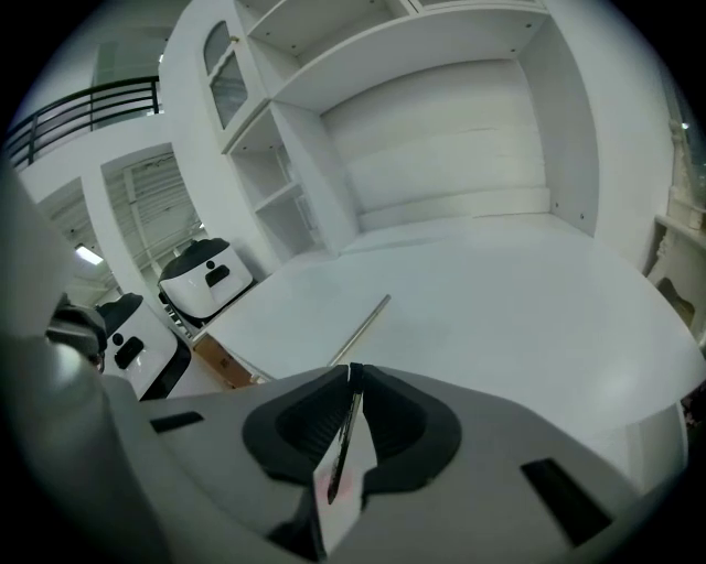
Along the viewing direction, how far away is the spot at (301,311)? Looks like 30.8 cm.
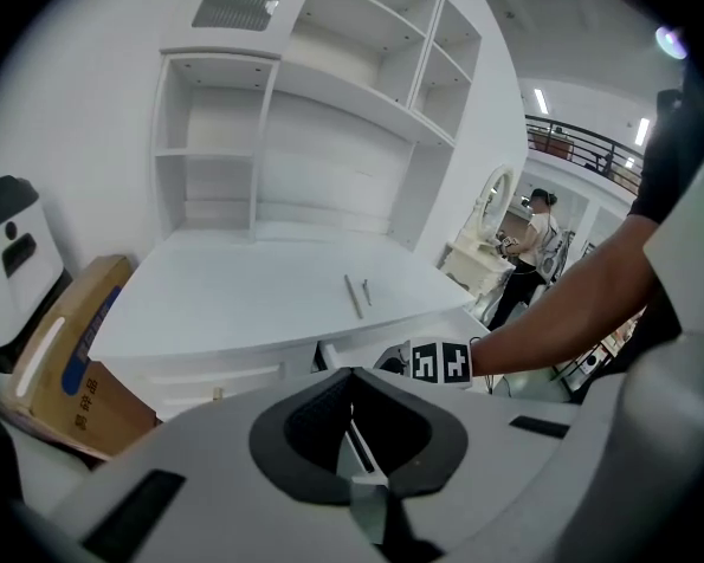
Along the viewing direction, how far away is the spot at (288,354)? Looks like 29.2 cm.
